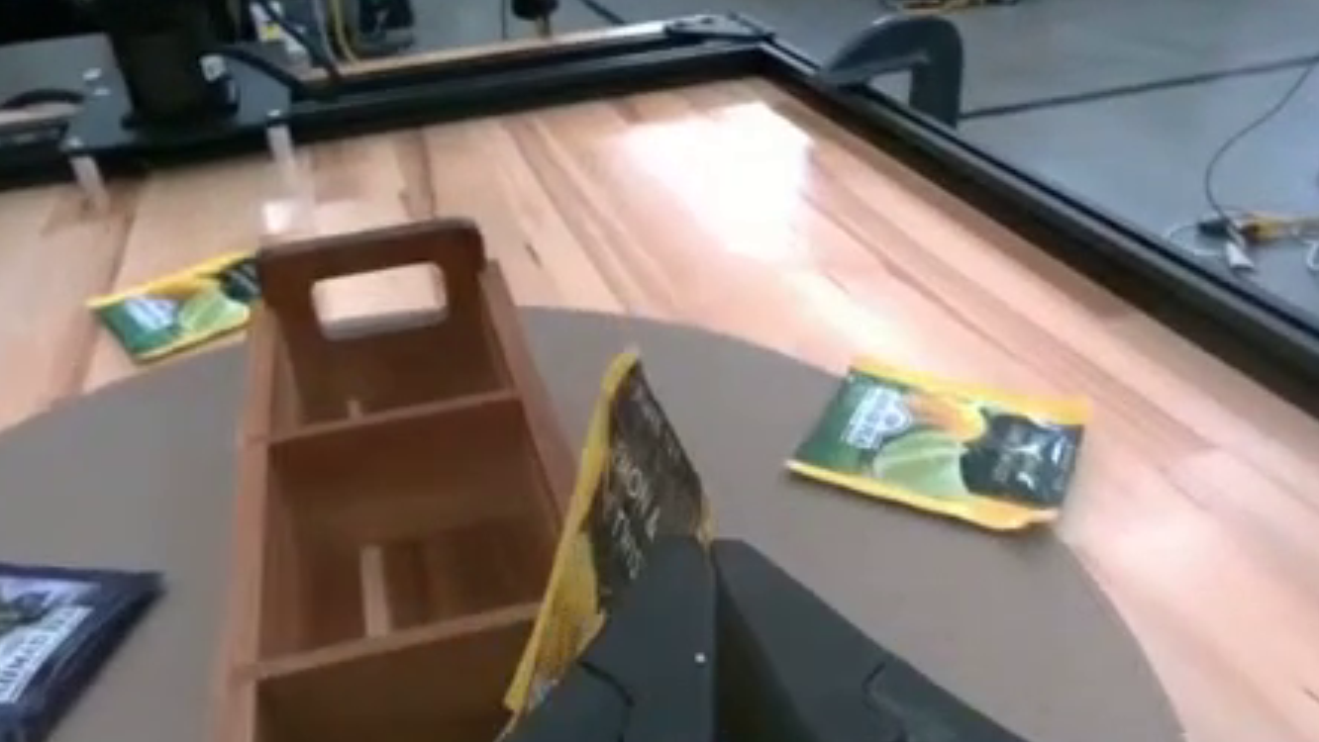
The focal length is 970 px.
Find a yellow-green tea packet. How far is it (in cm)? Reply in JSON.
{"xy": [963, 452], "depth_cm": 28.7}
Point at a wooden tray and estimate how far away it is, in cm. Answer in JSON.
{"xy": [402, 503], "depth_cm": 25.7}
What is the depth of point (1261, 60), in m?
3.249
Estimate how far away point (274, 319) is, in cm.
29.6
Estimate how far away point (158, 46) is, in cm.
53.2
